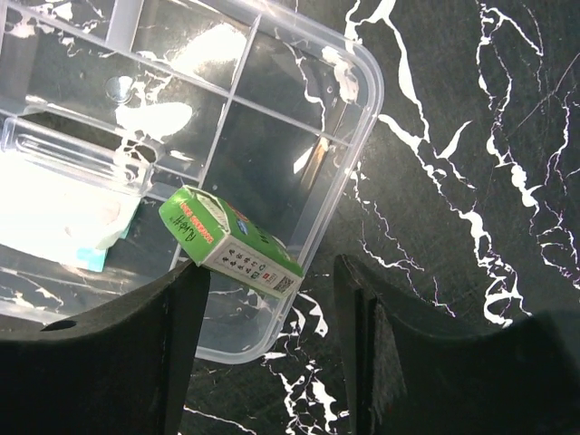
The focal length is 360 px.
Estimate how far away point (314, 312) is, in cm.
20.4
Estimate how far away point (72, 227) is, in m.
0.15
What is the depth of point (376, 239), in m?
0.19
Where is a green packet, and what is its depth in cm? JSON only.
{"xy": [220, 239], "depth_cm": 11.5}
